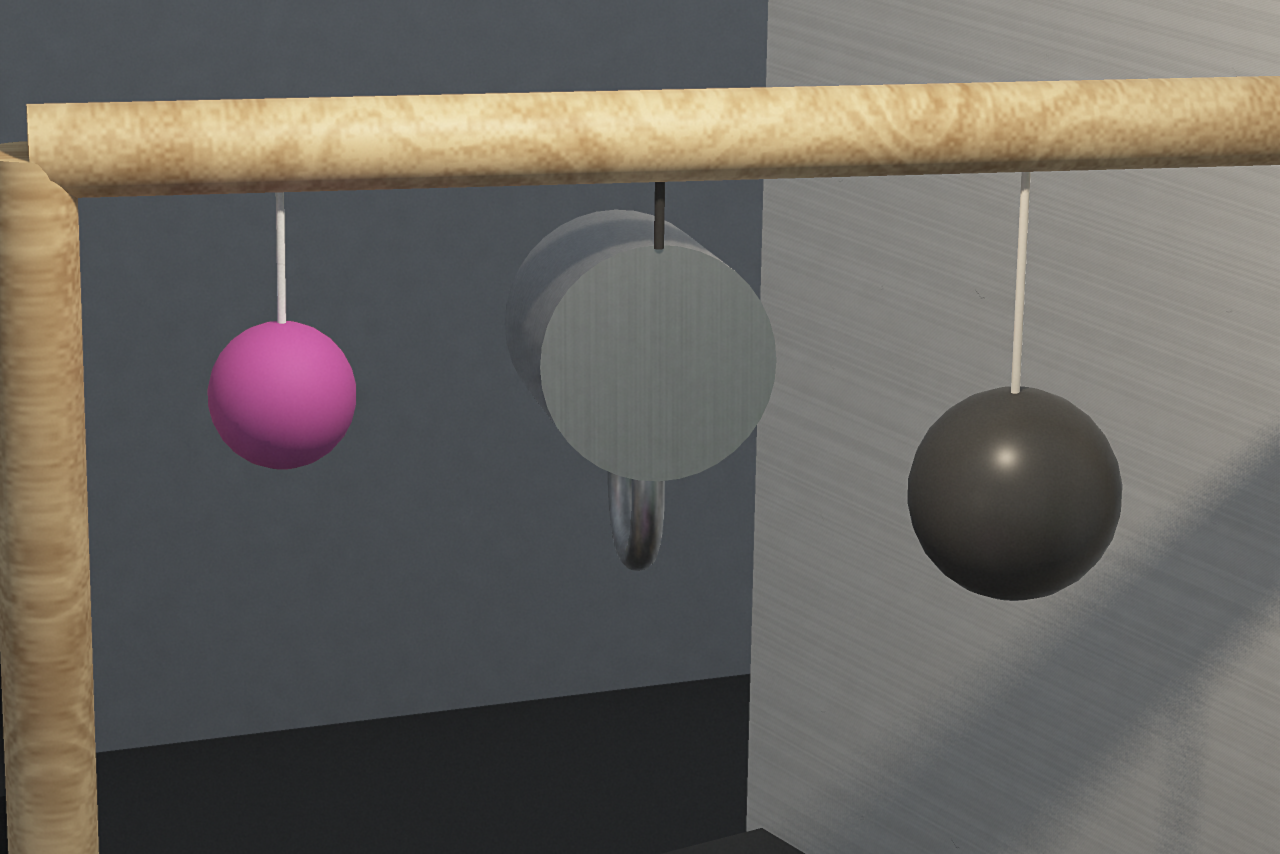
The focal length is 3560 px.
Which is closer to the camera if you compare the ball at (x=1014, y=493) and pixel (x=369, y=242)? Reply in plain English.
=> Closer: the ball at (x=1014, y=493)
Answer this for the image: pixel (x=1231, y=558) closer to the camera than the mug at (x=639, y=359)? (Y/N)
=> N
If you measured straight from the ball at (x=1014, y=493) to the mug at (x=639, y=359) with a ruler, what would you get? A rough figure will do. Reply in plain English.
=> The distance is about 12 cm.
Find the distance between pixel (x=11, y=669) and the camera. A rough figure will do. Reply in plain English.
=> Looks like 103 cm.
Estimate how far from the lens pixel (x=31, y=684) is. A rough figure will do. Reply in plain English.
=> It's about 103 cm away.
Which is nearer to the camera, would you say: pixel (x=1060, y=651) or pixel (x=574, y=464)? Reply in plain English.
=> Pixel (x=1060, y=651) is the nearer one.
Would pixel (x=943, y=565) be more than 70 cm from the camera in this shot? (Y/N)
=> Y
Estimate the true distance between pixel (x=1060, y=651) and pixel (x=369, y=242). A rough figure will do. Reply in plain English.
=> About 244 cm, straight-line.
